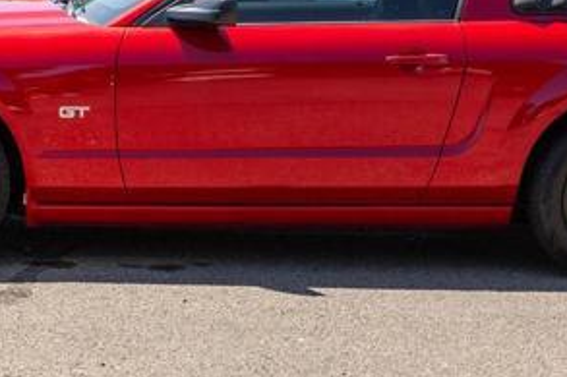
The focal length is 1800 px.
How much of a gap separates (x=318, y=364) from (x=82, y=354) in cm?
81

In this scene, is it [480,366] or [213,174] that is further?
[213,174]

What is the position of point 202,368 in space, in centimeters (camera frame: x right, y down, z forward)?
(-27, 60, 605)

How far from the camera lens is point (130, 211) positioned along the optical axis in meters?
7.43

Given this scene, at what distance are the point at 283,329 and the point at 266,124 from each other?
1.07m

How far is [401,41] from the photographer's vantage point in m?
7.38

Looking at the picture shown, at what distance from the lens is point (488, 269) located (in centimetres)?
781

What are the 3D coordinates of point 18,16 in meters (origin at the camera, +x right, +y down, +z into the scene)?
(-1.12, -0.73, 7.61)

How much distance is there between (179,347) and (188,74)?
55.4 inches

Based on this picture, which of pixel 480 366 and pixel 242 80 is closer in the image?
pixel 480 366

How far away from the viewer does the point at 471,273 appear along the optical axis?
772cm

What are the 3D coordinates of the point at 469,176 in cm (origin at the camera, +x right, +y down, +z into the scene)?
(77, -5, 750)

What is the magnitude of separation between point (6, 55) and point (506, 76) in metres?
2.04

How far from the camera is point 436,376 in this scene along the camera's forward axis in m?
6.04

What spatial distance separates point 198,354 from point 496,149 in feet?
6.15

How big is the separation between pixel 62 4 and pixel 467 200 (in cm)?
201

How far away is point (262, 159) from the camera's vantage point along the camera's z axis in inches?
290

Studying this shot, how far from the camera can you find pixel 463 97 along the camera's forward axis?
7.41 m

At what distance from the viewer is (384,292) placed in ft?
23.9

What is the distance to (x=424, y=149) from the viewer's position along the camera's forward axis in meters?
7.44

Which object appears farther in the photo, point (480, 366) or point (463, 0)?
point (463, 0)
